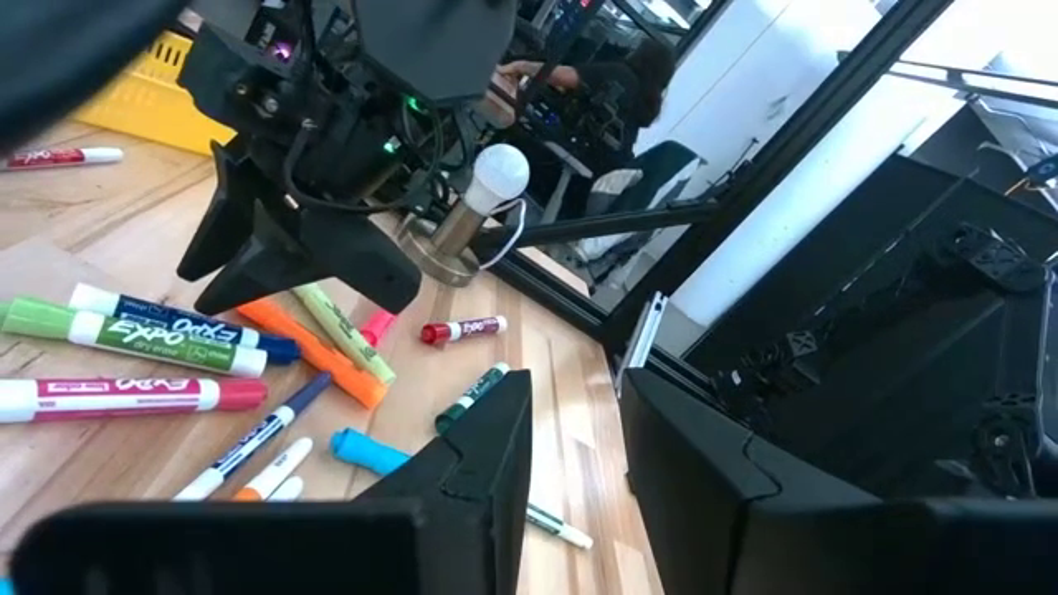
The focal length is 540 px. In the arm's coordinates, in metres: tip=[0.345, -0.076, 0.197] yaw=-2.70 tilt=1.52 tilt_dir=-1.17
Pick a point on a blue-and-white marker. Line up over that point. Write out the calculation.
Blue-and-white marker: at (207, 481)
Spot straight below the gripper: below the image
Error right in the image ≈ -0.068 m
Error up in the image ≈ 0.106 m
Image right, in the arm's axes = (cos(yaw), sin(yaw)) = (cos(-2.70), sin(-2.70)) = (-0.904, -0.427)
Image up, in the arm's axes = (-sin(yaw), cos(yaw)) = (0.427, -0.904)
Move = error right * image right + error up * image up = -0.068 * (-0.904, -0.427) + 0.106 * (0.427, -0.904) = (0.107, -0.067) m
Goal = tip + move = (0.345, -0.076) + (0.107, -0.067) = (0.452, -0.143) m
Length of the move = sqrt(0.107^2 + (-0.067)^2) = 0.126 m
Lined up before moving (within 0.02 m)? 0.126 >= 0.02, so no
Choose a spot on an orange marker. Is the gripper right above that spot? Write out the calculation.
Orange marker: at (357, 382)
Spot straight below the gripper: below the image
Error right in the image ≈ -0.029 m
Error up in the image ≈ 0.219 m
Image right, in the arm's axes = (cos(yaw), sin(yaw)) = (cos(-2.70), sin(-2.70)) = (-0.904, -0.427)
Image up, in the arm's axes = (-sin(yaw), cos(yaw)) = (0.427, -0.904)
Move = error right * image right + error up * image up = -0.029 * (-0.904, -0.427) + 0.219 * (0.427, -0.904) = (0.120, -0.186) m
Goal = tip + move = (0.345, -0.076) + (0.120, -0.186) = (0.465, -0.262) m
Length of the move = sqrt(0.120^2 + (-0.186)^2) = 0.221 m
Lined up (within 0.02 m)? 0.221 >= 0.02, so no
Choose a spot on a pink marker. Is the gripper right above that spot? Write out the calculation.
Pink marker: at (53, 399)
Spot straight below the gripper: below the image
Error right in the image ≈ -0.140 m
Error up in the image ≈ 0.103 m
Image right, in the arm's axes = (cos(yaw), sin(yaw)) = (cos(-2.70), sin(-2.70)) = (-0.904, -0.427)
Image up, in the arm's axes = (-sin(yaw), cos(yaw)) = (0.427, -0.904)
Move = error right * image right + error up * image up = -0.140 * (-0.904, -0.427) + 0.103 * (0.427, -0.904) = (0.171, -0.033) m
Goal = tip + move = (0.345, -0.076) + (0.171, -0.033) = (0.516, -0.109) m
Length of the move = sqrt(0.171^2 + (-0.033)^2) = 0.174 m
Lined up (within 0.02 m)? 0.174 >= 0.02, so no
